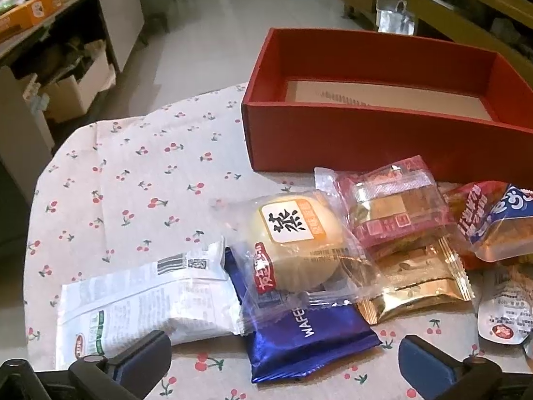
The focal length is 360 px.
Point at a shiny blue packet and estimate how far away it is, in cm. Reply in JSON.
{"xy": [289, 347], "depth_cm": 20.1}
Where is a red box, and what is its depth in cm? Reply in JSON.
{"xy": [520, 146], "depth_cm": 25.0}
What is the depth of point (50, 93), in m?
0.618
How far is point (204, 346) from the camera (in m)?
0.217
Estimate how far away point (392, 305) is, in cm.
22.1
